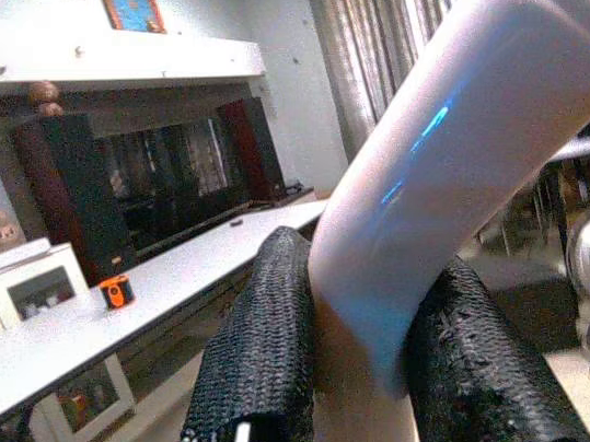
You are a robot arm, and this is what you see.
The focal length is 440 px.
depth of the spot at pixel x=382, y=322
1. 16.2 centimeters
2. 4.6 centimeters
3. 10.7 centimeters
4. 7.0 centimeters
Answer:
4
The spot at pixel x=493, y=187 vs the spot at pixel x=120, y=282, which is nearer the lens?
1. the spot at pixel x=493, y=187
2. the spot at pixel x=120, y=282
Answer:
1
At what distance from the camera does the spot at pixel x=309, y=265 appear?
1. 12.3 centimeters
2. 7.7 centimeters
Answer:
2
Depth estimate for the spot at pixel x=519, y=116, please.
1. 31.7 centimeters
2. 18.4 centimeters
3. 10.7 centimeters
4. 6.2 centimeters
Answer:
4
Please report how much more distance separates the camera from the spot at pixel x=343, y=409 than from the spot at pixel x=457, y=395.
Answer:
2.2 centimeters
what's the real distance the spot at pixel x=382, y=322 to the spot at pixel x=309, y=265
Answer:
1.6 centimeters
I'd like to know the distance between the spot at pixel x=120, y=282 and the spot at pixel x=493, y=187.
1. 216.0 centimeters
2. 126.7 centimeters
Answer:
2
